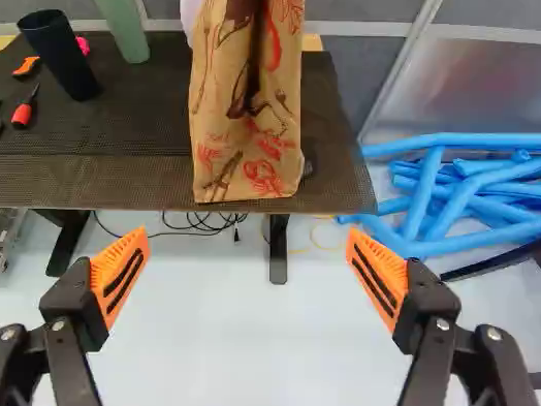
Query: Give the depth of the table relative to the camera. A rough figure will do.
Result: 47 centimeters.
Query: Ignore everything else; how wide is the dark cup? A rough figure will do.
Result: 8 centimeters.
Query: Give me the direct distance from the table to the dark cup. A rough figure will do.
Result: 23 centimeters.
